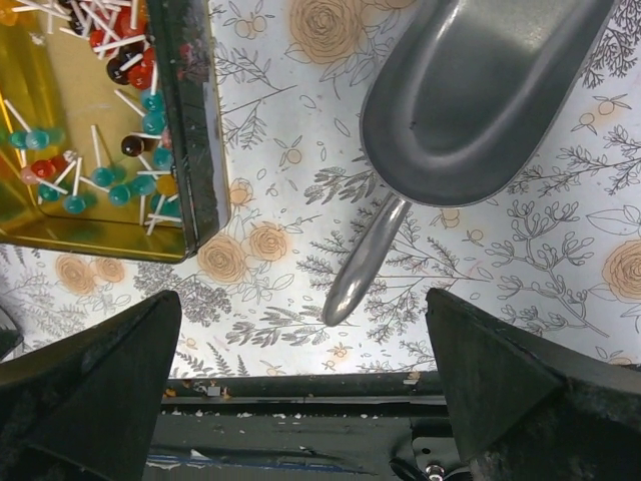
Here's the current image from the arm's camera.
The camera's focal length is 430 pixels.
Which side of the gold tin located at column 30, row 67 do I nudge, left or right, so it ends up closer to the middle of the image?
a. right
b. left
b.
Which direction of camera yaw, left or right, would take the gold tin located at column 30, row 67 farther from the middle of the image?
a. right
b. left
a.
